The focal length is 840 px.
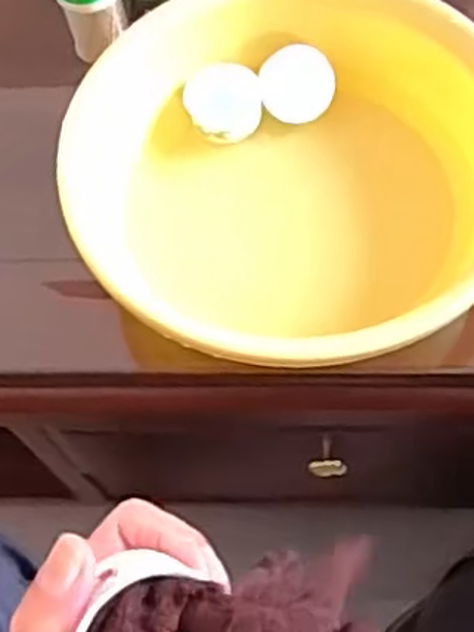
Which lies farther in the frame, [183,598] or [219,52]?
[219,52]

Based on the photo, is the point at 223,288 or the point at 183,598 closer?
the point at 183,598

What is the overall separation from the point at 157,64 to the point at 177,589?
1.286 ft

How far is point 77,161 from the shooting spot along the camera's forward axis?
20.77 inches

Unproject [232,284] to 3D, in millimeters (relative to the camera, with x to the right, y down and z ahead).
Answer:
(-3, -24, 611)

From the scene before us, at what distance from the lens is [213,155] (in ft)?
1.97

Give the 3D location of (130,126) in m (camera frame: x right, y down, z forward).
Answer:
(-0.073, -0.130, 0.568)

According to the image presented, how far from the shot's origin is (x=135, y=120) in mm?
570

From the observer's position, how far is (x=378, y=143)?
58.8 cm

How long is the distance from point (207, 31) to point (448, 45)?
16.9 centimetres

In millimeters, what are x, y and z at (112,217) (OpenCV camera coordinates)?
(-80, -64, 545)

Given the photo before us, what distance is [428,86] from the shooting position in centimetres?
56.7

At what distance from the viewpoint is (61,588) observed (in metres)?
0.28

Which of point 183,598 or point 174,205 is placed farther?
point 174,205

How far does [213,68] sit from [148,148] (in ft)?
0.24

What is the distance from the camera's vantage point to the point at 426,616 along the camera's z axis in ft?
2.80

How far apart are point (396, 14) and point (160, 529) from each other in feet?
1.32

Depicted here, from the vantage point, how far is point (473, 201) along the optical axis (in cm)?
56.1

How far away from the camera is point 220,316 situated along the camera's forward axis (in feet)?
2.01

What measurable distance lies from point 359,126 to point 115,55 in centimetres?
17.9

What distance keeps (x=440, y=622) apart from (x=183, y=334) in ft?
1.65
